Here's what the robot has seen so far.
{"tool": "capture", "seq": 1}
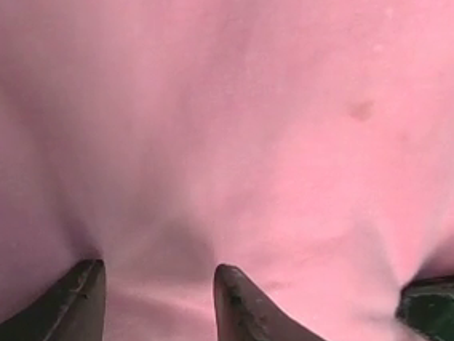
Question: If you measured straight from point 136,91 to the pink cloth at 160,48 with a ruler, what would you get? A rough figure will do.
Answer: About 1 centimeter.

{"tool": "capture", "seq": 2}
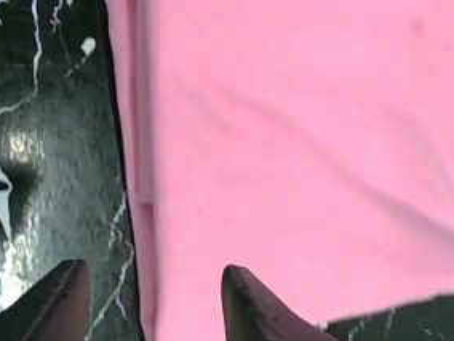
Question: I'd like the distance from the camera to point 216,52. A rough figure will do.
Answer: About 25 centimeters.

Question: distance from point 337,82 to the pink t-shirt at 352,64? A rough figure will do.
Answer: About 1 centimeter.

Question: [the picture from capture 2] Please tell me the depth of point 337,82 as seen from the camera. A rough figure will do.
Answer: About 28 centimeters.

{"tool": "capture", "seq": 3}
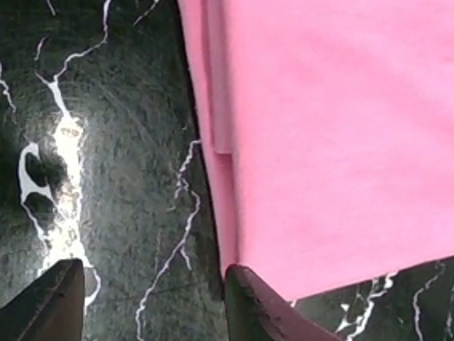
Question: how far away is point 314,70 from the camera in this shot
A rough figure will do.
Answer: About 26 centimeters.

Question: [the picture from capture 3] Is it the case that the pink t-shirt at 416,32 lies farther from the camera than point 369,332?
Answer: No.

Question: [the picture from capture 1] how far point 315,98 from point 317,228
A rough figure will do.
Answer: About 4 centimeters.

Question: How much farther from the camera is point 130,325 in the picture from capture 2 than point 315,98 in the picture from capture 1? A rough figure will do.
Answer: 11 centimeters.

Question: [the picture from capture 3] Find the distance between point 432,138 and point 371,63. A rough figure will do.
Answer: About 5 centimeters.

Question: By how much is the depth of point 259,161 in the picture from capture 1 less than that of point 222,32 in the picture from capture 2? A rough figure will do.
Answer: 9 centimeters.

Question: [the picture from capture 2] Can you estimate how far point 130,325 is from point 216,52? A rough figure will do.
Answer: About 12 centimeters.

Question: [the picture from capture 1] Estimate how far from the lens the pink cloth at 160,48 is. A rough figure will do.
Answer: About 13 centimeters.

